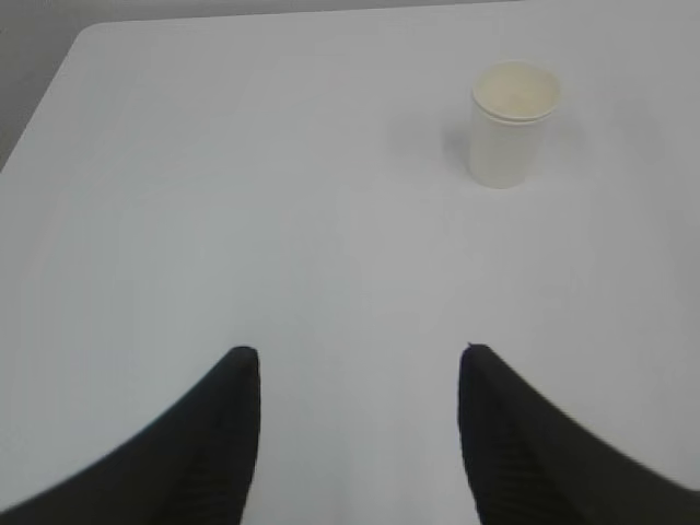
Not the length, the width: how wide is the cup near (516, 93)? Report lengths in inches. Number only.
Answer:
2.3
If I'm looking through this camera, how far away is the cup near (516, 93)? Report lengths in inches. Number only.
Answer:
17.7
